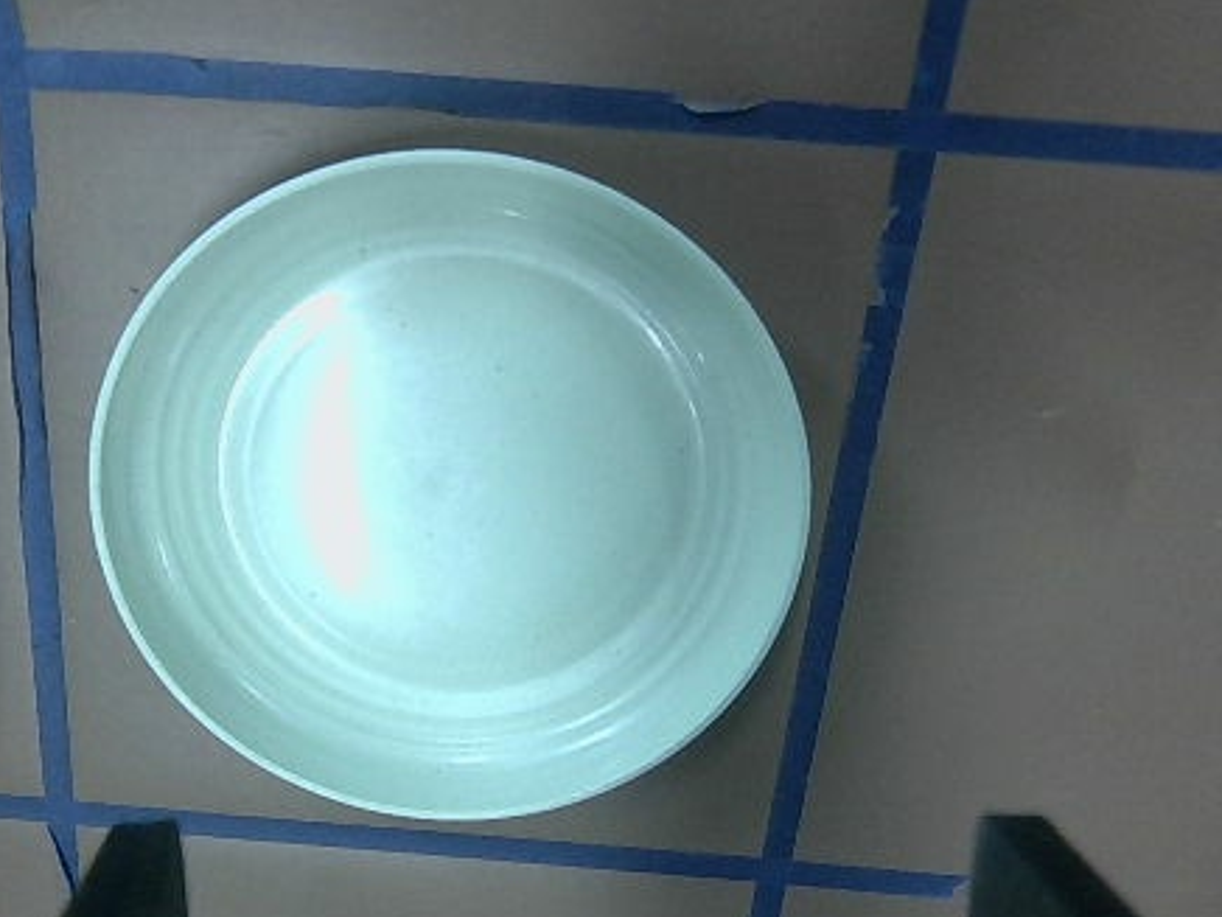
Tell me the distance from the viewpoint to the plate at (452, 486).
That's 37.6 centimeters.
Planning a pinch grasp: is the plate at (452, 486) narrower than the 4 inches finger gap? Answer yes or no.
No
